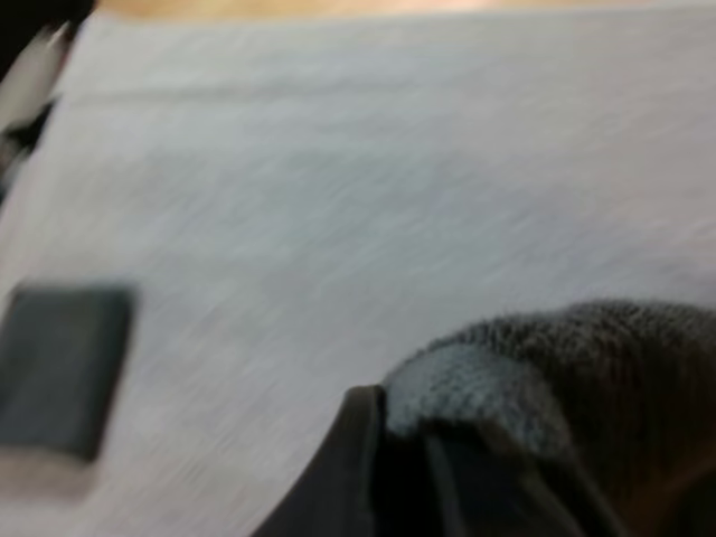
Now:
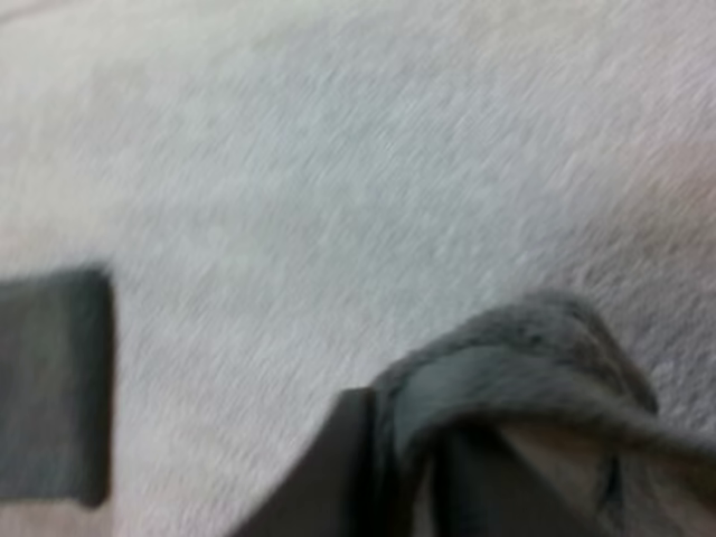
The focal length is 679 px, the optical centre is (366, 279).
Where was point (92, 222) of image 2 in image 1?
[128, 257]
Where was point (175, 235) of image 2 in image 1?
[196, 275]
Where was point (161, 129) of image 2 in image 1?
[202, 200]
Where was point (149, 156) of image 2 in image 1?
[188, 217]
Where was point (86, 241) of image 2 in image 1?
[120, 270]
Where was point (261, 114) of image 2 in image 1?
[281, 202]
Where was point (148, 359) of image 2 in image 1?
[154, 363]
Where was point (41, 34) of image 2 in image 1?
[116, 115]
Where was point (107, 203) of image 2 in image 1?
[145, 245]
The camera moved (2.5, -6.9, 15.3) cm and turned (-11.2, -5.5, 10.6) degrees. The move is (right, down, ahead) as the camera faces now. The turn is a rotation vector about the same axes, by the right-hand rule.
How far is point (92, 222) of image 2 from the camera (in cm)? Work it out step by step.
In image 1: (128, 257)
Lens distortion: small
With the camera's turn undone = (128, 257) rotated by (11.2, 5.5, -10.6) degrees = (183, 163)
Disparity in x = 183 - 92 = 91 px
Pixels from centre = 183 - 366 = -183 px
Depth = (focal length × move right - pixels from centre × move ahead) / disparity = (679 × 2.5 - (-183) × 15.3) / 91 = (1697.5 - (-2799.9)) / 91 = 4497.4 / 91 = 49.4 cm
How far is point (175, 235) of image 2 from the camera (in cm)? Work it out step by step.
In image 1: (196, 275)
Lens distortion: small
With the camera's turn undone = (196, 275) rotated by (11.2, 5.5, -10.6) degrees = (251, 168)
Disparity in x = 251 - 175 = 76 px
Pixels from centre = 251 - 366 = -115 px
Depth = (focal length × move right - pixels from centre × move ahead) / disparity = (679 × 2.5 - (-115) × 15.3) / 76 = (1697.5 - (-1759.5)) / 76 = 3457 / 76 = 45.5 cm
